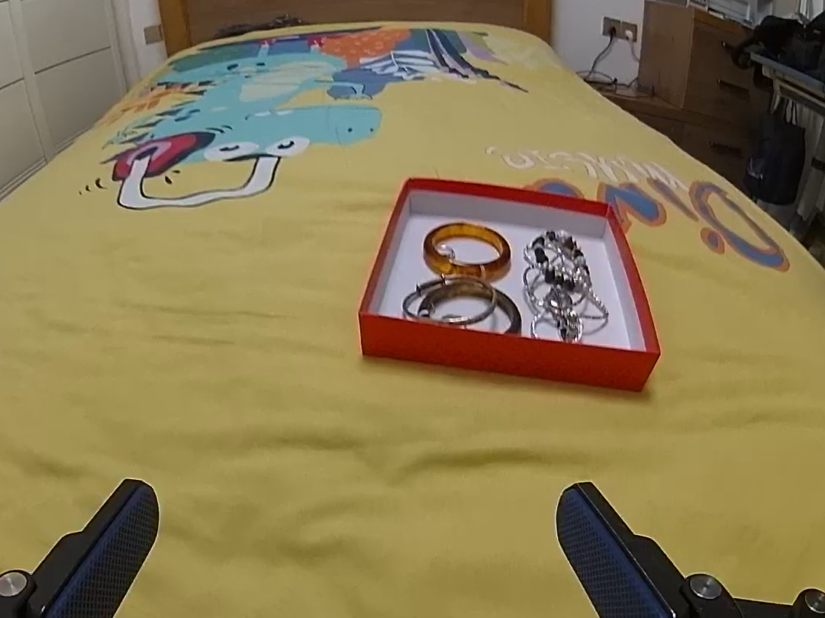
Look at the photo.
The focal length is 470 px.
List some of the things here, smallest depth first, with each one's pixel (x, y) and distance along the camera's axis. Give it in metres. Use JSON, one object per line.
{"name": "red box", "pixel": [625, 351], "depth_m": 0.264}
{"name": "amber bangle", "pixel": [446, 290], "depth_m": 0.359}
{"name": "amber bangle", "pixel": [444, 265], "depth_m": 0.379}
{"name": "wooden drawer cabinet", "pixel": [686, 62], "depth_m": 1.172}

